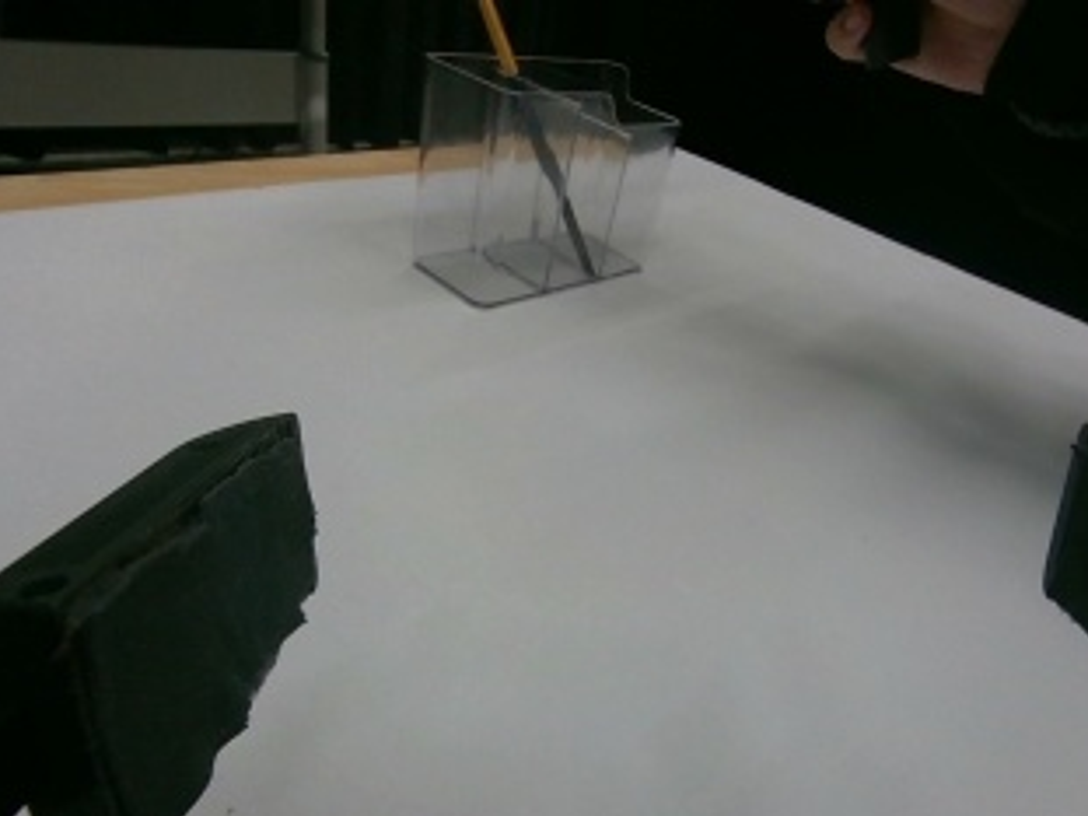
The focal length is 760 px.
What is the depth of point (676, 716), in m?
0.20
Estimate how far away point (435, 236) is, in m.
0.37
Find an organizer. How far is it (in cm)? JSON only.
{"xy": [470, 173], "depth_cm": 34.4}
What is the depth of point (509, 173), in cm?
33.5
